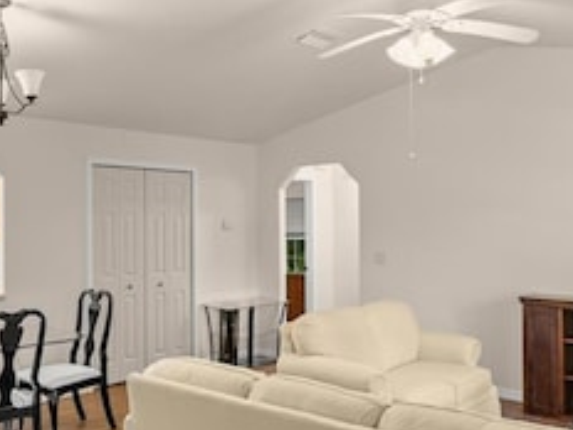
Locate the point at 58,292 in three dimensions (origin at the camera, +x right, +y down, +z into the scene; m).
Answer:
(-1.92, 0.65, 5.70)

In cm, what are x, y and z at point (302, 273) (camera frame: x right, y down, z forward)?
(21, 79, 933)

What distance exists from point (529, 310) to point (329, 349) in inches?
73.2

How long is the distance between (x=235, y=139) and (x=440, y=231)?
2349mm

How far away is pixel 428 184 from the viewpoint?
6.21 meters

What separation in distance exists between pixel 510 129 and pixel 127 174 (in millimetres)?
3372

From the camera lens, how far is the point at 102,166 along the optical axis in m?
6.07

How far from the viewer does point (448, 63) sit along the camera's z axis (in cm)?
598

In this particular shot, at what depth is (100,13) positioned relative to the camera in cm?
385

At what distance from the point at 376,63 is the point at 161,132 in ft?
6.97

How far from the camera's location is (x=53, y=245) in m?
5.67

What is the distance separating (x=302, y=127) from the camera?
23.2 ft

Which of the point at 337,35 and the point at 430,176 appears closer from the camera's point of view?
the point at 337,35

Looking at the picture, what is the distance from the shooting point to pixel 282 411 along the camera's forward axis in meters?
2.45

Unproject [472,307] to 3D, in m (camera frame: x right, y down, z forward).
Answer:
(1.59, 0.80, 5.96)

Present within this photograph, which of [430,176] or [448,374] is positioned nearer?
[448,374]

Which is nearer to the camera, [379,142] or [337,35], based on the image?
[337,35]

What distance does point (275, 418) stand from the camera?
8.00 feet

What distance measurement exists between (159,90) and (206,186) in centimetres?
179

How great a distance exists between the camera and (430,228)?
6182mm

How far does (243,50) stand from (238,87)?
78cm
